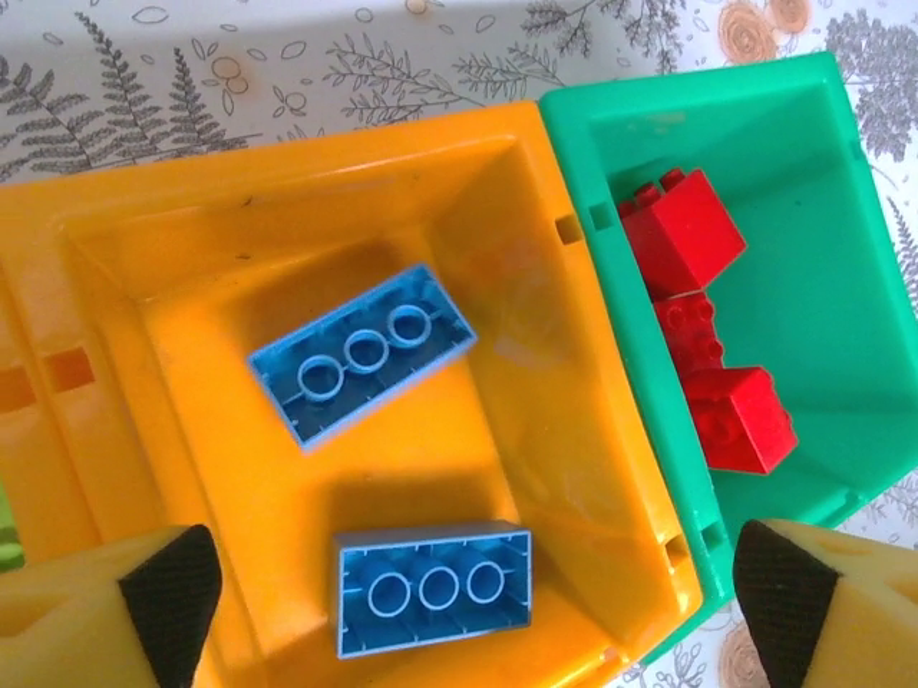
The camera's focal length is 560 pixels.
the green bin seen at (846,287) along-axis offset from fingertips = 12 cm
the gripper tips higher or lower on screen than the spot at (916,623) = higher
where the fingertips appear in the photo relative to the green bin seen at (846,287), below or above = below
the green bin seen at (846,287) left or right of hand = right
